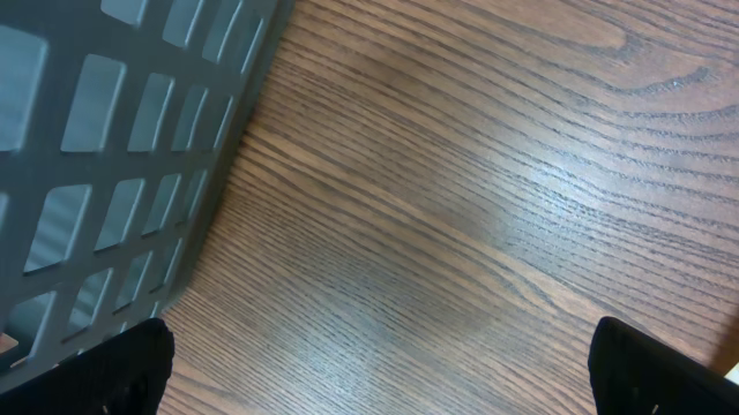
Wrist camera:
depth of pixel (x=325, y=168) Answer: The depth is 21.5 cm.
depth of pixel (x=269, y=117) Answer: The depth is 21.8 cm.
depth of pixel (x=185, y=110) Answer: The depth is 14.1 cm.
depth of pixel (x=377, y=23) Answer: The depth is 20.1 cm.
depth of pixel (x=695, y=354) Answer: The depth is 18.9 cm.
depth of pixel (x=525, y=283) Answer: The depth is 20.1 cm.
